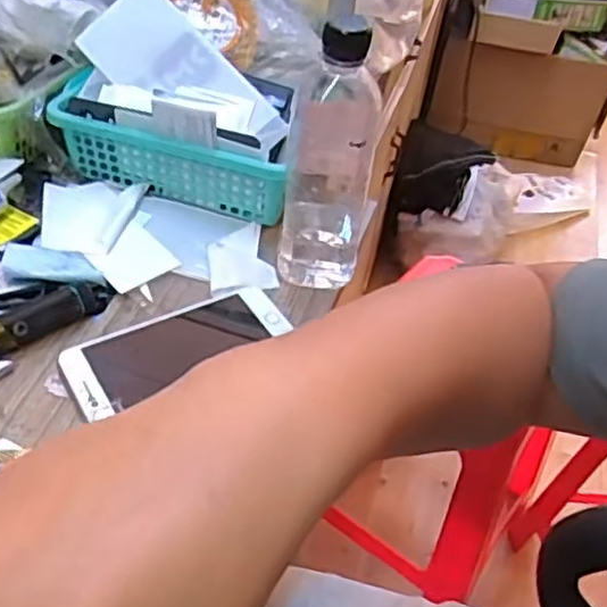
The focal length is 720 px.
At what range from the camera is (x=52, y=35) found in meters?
0.603

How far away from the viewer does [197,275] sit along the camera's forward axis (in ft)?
1.767

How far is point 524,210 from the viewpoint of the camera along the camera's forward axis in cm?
186.3

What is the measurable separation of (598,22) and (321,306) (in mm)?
1709

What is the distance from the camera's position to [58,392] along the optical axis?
44.9 centimetres

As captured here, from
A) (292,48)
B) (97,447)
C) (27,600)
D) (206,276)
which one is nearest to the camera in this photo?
(27,600)

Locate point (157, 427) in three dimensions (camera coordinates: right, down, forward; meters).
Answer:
(-0.042, 0.035, 0.203)

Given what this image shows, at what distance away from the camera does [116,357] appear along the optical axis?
0.465 meters

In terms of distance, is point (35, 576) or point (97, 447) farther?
point (97, 447)

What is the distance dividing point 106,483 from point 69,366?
284mm

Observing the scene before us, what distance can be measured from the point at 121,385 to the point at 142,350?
3.2 centimetres

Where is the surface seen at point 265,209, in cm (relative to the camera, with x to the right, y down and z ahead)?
(-3.3, -7.6, 57.8)

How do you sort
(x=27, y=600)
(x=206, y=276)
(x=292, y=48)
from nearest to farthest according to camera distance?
(x=27, y=600) < (x=206, y=276) < (x=292, y=48)

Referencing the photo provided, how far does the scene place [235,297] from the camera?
51.5cm

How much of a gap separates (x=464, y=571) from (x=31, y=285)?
32.09 inches

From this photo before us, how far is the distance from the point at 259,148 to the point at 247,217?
2.71 inches

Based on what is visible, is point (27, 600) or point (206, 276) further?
point (206, 276)

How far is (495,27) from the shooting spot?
1.751 m

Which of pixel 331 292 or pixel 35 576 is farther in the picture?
pixel 331 292

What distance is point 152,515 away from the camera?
18.6 centimetres

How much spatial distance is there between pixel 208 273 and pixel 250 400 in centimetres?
33.0

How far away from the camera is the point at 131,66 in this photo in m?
0.584

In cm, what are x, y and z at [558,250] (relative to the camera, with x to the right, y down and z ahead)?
(62.5, -13.3, 185.8)
